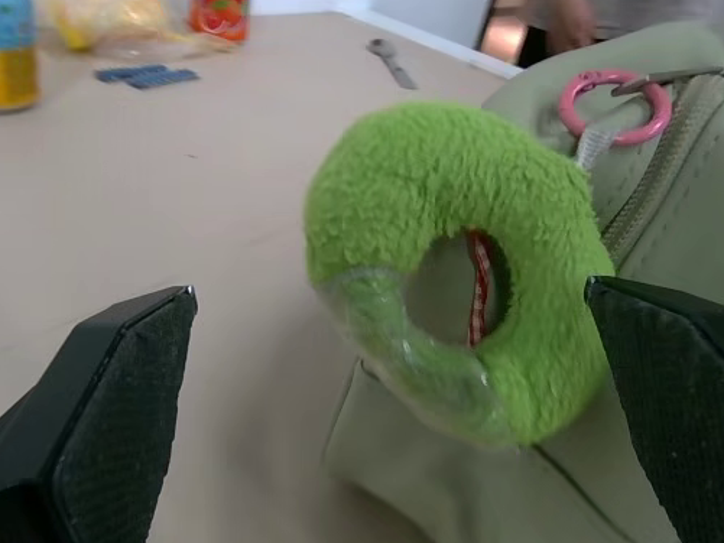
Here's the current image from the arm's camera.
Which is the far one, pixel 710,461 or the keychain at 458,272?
The keychain at 458,272 is farther.
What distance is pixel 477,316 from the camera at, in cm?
I'd estimate 12.4 cm.
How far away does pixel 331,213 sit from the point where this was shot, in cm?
The camera is 11.7 cm from pixel 331,213.
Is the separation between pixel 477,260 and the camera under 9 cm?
No
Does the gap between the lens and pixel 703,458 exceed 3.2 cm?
Yes
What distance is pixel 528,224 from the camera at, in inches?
The depth is 4.6 in.
